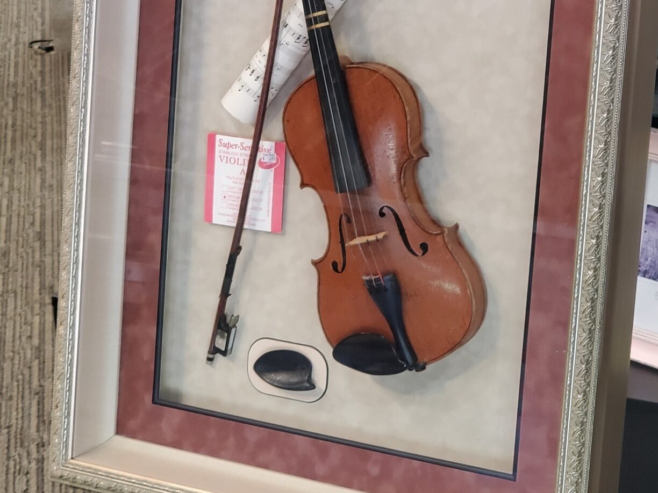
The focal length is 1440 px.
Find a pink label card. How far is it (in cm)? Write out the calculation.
Location: (234, 176)
Edge pixels: (224, 136), (265, 230)
Span in the image = √((265 − 224)² + (230 − 136)²) = 103 px
Real span ≈ 12.3 cm
Depth = focal length × real span ÷ span in the image = 1440 × 12.3 ÷ 103 = 172.0 cm
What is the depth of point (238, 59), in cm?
169.7
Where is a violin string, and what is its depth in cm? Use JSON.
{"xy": [351, 209], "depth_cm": 165.9}
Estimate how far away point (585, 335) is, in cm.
154.2
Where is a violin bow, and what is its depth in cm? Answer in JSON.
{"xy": [235, 248], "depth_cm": 171.3}
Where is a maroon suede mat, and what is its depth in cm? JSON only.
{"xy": [557, 128], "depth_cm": 157.6}
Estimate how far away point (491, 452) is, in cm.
163.5
